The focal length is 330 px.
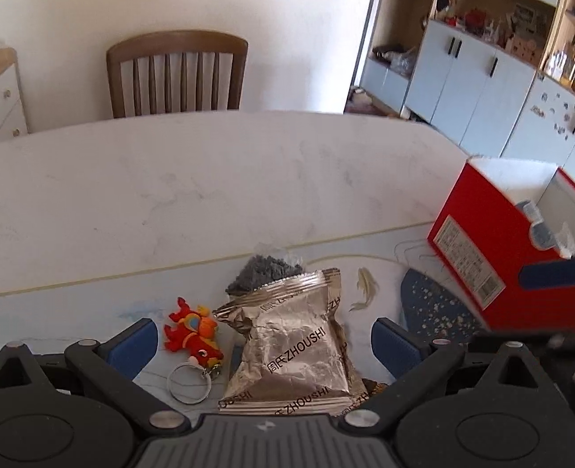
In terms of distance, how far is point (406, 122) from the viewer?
0.629 m

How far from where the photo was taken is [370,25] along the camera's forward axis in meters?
2.582

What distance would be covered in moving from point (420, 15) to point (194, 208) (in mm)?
3159

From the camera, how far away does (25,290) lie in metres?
0.220

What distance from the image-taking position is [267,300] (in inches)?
8.46

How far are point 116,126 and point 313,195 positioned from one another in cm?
30.9

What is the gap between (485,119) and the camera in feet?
6.160

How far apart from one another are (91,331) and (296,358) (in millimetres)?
155

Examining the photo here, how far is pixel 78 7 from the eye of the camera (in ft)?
2.300

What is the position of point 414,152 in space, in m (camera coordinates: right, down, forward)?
(0.217, -0.138, 0.528)

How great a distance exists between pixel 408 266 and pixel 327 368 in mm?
166

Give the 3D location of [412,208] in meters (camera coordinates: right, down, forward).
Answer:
(0.160, -0.033, 0.405)

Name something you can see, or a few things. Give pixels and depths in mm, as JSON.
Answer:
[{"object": "wooden chair", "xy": [177, 41], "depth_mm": 874}, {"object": "gold foil snack bag", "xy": [291, 345], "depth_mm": 200}, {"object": "red dragon keychain", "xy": [193, 334], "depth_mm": 218}, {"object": "red box", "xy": [491, 247], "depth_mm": 278}, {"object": "white table", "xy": [179, 185], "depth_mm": 354}]

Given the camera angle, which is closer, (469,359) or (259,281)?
(469,359)

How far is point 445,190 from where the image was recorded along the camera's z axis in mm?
459

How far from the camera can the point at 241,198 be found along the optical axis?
356 millimetres

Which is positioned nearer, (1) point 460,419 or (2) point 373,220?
(1) point 460,419

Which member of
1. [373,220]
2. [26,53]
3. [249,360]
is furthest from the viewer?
[26,53]
